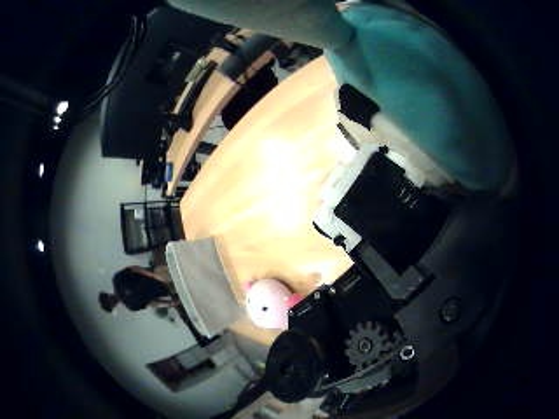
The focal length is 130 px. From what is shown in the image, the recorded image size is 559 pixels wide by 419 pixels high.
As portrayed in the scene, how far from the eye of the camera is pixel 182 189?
1.990m

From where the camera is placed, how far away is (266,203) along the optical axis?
307 millimetres

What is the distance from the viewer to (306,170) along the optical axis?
0.245m

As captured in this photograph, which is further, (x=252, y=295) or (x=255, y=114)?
(x=255, y=114)

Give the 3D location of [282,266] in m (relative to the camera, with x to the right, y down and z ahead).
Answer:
(0.011, 0.141, 0.292)

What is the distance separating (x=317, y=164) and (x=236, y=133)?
10.84 inches

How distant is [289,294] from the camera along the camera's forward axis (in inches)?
9.56

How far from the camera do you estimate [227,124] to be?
30.63 inches

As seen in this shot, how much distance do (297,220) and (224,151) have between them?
332 mm

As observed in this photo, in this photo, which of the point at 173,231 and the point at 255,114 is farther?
the point at 173,231

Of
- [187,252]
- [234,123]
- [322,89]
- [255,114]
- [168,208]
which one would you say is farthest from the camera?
[168,208]

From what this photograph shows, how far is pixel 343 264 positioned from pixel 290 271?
4.68 inches

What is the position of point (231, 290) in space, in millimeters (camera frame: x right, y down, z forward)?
(-165, 304, 406)

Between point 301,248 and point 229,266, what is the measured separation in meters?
0.294

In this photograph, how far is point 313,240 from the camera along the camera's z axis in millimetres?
245

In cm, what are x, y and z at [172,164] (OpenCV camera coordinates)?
(-59.3, -23.2, 59.4)

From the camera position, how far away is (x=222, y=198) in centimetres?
41.3

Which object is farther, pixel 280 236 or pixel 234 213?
pixel 234 213

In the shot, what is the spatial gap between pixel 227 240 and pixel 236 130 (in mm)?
352

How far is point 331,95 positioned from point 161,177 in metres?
3.021

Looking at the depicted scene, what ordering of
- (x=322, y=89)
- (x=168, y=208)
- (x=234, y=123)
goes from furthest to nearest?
1. (x=168, y=208)
2. (x=234, y=123)
3. (x=322, y=89)

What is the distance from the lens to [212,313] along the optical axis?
31.3 cm

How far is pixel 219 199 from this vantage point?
1.396 ft
